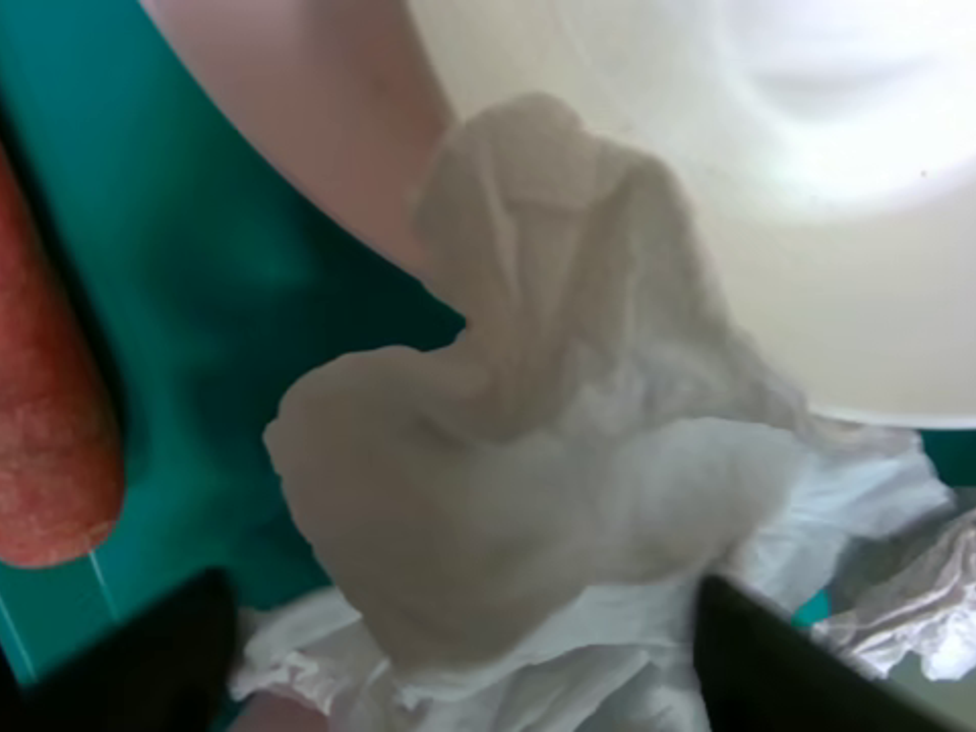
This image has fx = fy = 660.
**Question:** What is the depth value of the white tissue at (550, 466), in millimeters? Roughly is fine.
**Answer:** Around 81 mm.

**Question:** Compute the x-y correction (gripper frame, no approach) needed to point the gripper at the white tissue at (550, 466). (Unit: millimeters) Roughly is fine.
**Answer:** The move is 11 mm to the right and 26 mm up.

